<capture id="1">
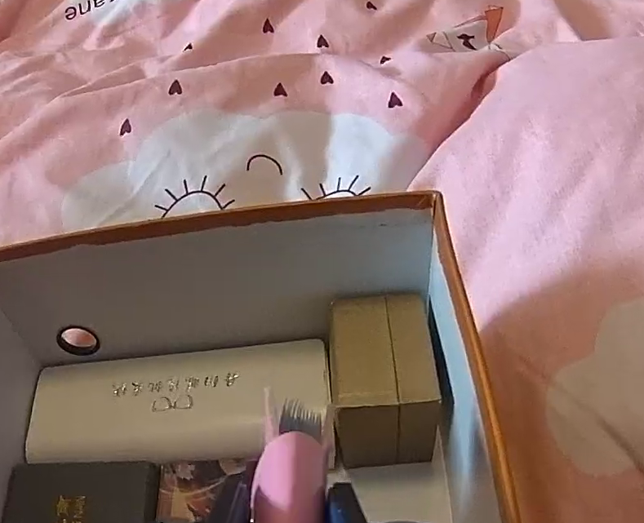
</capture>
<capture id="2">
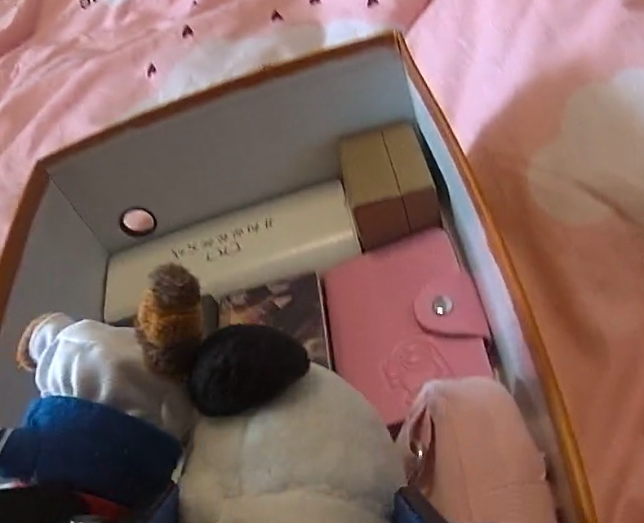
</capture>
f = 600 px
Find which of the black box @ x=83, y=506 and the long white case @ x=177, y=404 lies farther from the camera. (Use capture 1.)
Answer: long white case
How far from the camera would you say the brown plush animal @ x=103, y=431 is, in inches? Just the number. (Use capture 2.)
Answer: 5.7
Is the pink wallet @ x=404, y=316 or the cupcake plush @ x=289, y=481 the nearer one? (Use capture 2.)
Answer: cupcake plush
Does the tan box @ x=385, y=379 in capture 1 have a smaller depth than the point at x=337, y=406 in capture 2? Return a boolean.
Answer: False
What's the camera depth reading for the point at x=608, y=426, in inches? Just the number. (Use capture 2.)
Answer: 9.6
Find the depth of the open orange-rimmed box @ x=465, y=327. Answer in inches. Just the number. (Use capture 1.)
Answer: 8.2
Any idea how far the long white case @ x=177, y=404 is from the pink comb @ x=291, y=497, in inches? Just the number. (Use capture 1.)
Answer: 7.0
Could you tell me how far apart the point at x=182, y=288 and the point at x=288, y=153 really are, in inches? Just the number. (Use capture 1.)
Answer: 6.4
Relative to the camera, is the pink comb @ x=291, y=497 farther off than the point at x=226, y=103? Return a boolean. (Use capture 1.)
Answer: False
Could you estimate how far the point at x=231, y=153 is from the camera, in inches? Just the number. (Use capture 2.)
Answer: 13.5
